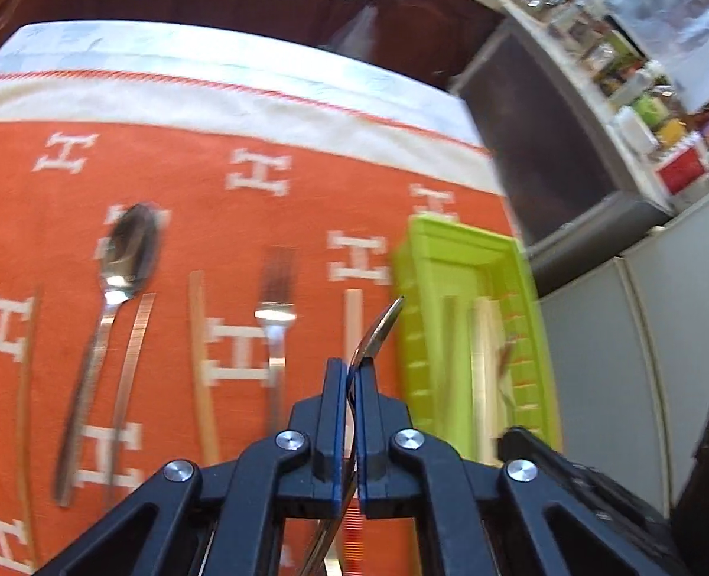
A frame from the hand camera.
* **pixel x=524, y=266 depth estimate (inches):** 12.0
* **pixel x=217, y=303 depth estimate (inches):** 9.1
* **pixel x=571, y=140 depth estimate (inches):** 24.5
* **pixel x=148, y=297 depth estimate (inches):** 8.3
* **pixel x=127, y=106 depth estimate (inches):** 10.0
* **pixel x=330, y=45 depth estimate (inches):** 31.2
